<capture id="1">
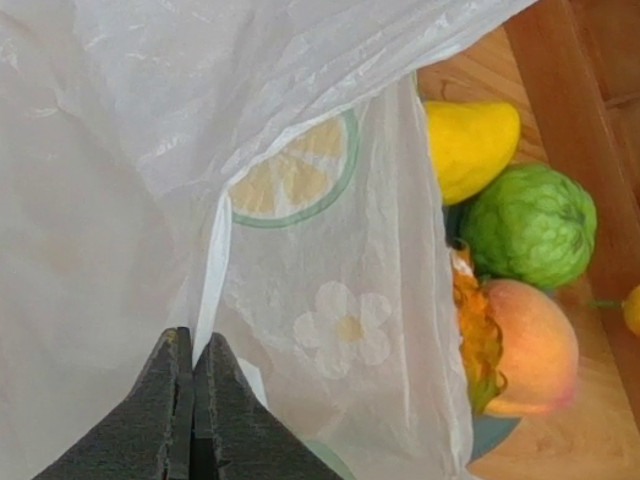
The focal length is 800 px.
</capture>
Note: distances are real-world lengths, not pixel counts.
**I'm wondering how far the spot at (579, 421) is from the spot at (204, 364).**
About 48.1 cm.

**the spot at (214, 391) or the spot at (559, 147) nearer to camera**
The spot at (214, 391).

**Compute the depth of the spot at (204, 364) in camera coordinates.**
About 12.6 cm.

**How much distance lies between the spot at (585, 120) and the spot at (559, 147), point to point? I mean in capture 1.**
About 2.8 cm.

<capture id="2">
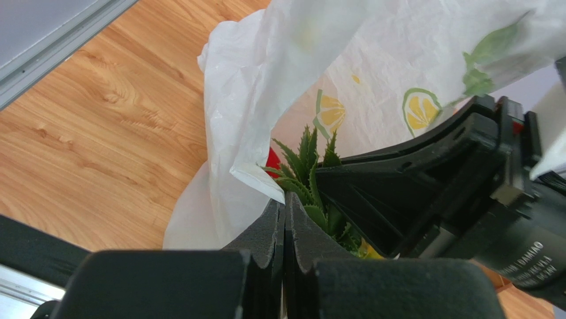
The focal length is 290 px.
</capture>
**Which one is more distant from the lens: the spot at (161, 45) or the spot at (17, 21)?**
The spot at (161, 45).

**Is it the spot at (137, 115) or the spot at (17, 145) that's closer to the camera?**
The spot at (17, 145).

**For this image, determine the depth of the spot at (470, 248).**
About 14.0 cm.

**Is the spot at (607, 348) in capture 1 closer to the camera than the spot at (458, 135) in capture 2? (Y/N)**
N.

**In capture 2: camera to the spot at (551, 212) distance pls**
About 13.0 cm.

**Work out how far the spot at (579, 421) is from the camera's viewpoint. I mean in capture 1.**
About 55.7 cm.

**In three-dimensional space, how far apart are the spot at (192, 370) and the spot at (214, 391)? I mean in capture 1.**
About 1.3 cm.

